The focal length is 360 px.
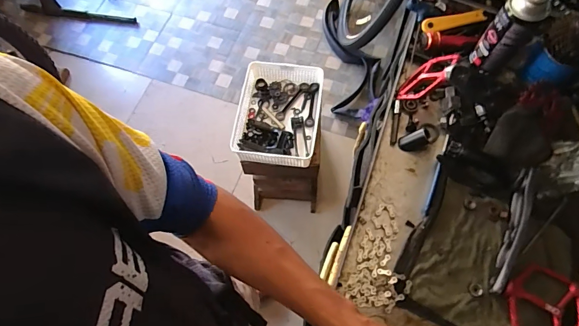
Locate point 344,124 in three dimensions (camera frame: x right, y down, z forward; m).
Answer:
(0.244, -0.172, 1.630)

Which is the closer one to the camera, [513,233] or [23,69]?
[23,69]

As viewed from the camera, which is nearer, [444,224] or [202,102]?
[444,224]

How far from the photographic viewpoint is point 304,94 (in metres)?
1.221

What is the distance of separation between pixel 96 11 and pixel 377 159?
1891 millimetres

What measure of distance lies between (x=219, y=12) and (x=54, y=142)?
1928mm

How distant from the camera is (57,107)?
0.753ft

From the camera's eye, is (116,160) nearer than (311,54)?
Yes

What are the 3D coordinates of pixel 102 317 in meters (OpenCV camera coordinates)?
(-0.116, 0.096, 0.227)

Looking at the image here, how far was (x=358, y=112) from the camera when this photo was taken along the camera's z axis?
1610 mm

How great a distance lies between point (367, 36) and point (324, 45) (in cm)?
36.9

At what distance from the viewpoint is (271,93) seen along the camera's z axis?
122.5 cm

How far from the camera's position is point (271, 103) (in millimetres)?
1210

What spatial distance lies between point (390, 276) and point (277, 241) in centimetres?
22.6

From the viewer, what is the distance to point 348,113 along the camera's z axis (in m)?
1.624

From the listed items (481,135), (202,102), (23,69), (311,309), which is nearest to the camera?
(23,69)

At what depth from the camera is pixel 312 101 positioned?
3.964 ft

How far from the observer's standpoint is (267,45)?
1.815 meters

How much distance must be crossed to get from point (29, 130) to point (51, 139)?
13mm

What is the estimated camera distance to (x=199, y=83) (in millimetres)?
1751

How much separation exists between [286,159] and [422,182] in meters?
0.526

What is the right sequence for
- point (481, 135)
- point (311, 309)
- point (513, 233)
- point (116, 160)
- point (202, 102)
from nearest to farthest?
point (116, 160) → point (311, 309) → point (513, 233) → point (481, 135) → point (202, 102)

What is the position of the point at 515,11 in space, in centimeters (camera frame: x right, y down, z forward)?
(35.5, -23.8, 57.4)
